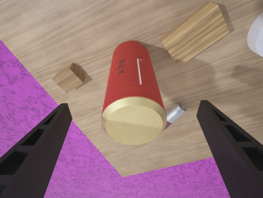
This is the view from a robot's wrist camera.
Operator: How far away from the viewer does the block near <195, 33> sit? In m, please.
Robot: Close to 0.185 metres.
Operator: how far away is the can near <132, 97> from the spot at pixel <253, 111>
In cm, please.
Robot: My estimate is 30.0 centimetres.
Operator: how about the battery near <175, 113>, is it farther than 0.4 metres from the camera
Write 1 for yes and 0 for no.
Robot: 0
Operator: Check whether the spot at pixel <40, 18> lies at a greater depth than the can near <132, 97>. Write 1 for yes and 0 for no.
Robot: 1
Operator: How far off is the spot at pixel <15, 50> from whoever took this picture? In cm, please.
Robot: Its depth is about 22.0 centimetres.
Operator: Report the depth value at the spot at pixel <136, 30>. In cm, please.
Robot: The spot at pixel <136, 30> sits about 20.7 centimetres away.
